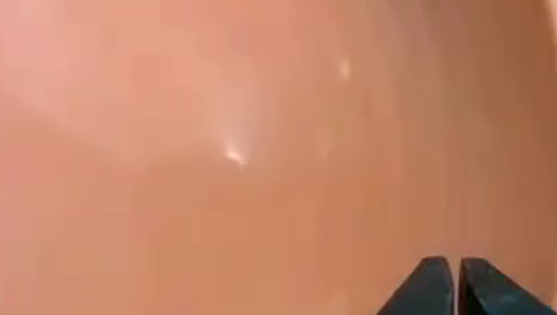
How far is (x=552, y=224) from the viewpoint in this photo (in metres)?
0.110

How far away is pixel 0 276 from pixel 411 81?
0.108m

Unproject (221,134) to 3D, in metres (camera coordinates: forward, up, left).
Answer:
(0.158, 0.005, 0.013)

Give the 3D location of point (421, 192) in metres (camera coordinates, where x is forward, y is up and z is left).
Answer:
(0.141, -0.008, -0.032)

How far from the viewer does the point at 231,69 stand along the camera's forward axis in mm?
157

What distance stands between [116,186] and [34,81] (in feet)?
0.099

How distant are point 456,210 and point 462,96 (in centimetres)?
2.4

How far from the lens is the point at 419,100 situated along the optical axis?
0.139m

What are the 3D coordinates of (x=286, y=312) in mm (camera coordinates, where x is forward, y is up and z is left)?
(157, -38, -2)

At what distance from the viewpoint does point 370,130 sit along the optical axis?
149 mm

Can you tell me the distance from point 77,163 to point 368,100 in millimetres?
70

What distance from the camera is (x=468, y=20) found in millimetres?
124

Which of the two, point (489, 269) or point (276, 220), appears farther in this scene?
point (276, 220)

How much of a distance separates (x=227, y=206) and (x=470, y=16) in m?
0.073

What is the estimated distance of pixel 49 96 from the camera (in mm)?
161

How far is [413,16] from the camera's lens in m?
0.136

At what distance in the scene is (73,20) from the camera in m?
0.159

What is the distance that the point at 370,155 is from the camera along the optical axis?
14.9 cm

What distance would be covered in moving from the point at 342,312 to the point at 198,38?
0.073m

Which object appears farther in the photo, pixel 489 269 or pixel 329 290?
pixel 329 290
